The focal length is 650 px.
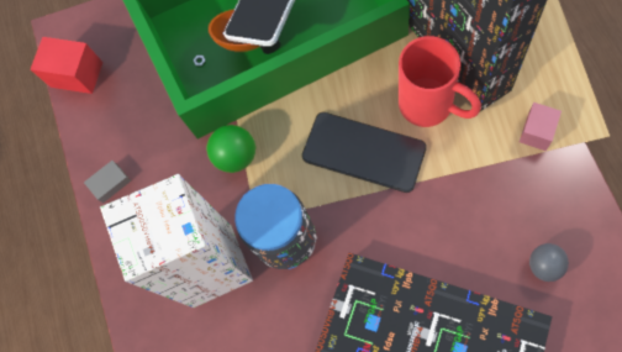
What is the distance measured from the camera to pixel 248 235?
26.27 inches

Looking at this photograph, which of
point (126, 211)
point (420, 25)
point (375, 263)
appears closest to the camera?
point (126, 211)

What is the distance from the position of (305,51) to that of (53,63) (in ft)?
1.018

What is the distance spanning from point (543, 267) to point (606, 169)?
0.903m

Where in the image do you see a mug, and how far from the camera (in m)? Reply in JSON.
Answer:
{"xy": [431, 72], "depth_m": 0.799}

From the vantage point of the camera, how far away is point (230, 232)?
76.0 centimetres

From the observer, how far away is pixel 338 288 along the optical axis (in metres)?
0.729

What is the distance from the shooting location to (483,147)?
78.4 centimetres

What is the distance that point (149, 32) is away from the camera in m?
0.801

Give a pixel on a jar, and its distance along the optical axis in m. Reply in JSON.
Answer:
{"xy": [275, 226], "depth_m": 0.666}

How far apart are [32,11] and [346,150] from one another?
131.3 centimetres

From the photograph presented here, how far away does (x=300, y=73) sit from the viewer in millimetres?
803

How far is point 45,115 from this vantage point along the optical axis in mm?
1693

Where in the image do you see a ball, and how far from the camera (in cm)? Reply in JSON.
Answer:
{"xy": [548, 262], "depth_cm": 69.2}

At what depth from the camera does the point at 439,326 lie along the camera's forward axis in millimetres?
702

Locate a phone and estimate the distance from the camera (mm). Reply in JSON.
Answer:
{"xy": [364, 152], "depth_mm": 793}

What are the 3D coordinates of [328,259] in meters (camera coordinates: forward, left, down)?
(0.767, -0.021, 0.098)

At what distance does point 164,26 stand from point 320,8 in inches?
8.09

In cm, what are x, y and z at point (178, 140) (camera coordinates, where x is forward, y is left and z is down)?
(83.7, 16.3, -4.5)

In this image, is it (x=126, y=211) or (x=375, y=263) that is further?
(x=375, y=263)
